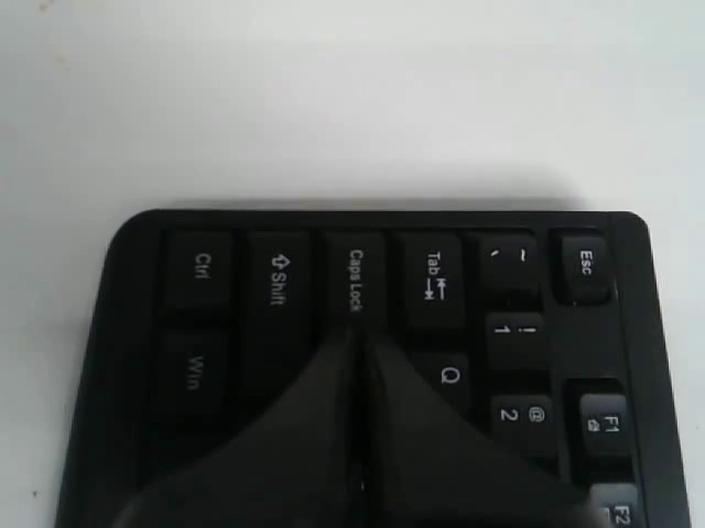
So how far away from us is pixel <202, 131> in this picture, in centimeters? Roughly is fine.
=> It's roughly 16cm from the lens.
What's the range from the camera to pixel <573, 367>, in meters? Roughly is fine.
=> Roughly 0.13m from the viewpoint.
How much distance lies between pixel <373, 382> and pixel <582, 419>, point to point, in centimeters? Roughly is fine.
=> My estimate is 6cm.
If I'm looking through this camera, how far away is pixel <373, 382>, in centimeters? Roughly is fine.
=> 9cm.
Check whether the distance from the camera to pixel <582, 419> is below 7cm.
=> no
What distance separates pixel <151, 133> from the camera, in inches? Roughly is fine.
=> Maybe 6in.
